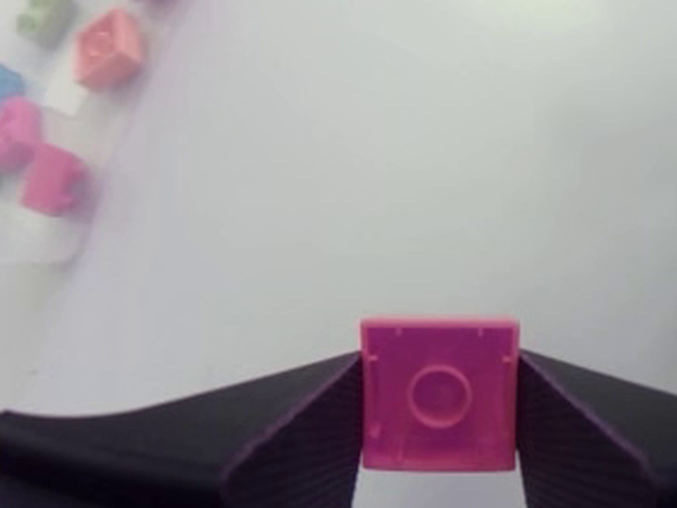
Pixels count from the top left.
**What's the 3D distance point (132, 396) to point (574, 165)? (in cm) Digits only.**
21.1

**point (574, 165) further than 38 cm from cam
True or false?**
false

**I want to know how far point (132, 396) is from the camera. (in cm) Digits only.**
22.3

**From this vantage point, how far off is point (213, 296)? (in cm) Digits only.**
21.4

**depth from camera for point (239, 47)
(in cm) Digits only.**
23.0

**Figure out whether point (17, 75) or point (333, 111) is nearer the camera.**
point (333, 111)

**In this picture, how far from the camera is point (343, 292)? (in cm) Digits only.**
19.7

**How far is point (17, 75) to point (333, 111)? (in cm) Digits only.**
22.8

